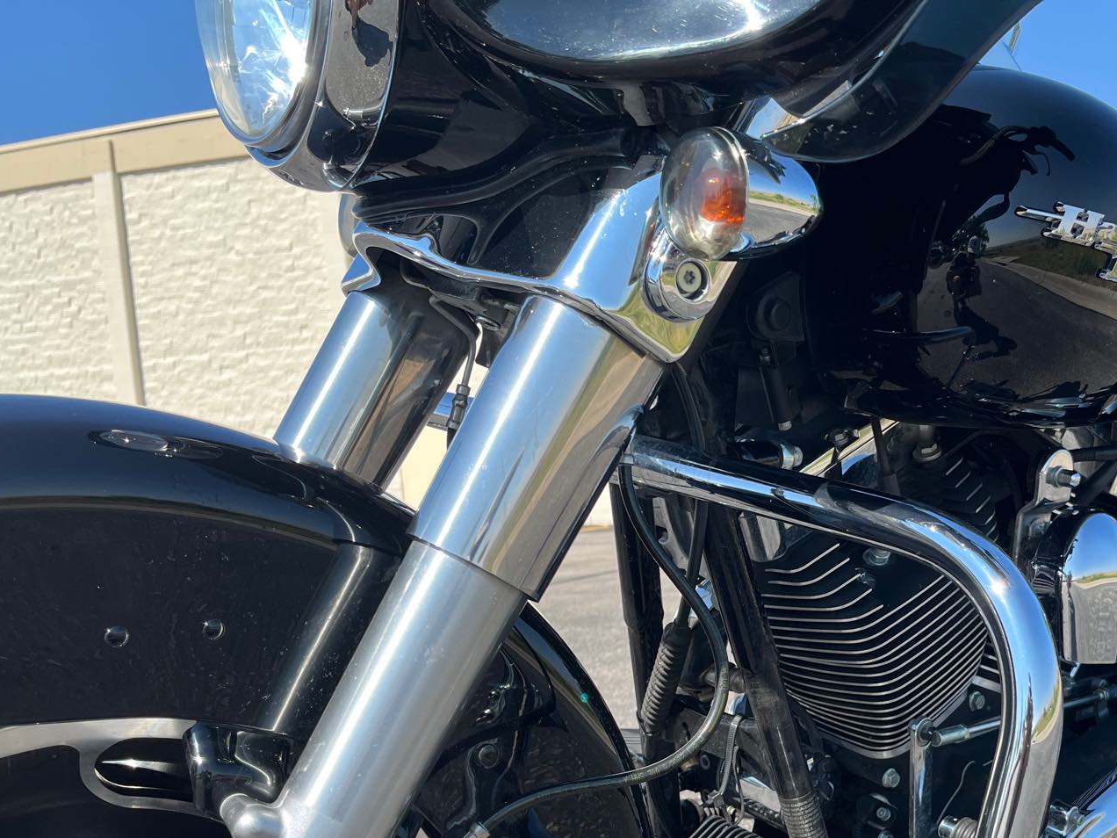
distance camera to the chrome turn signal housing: 96.7 cm
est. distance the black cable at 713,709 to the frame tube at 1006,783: 19.9 cm
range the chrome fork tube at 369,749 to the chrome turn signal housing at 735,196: 34.7 cm
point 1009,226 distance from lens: 121.1 cm
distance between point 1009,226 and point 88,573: 62.3 cm
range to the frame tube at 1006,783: 109.0 cm
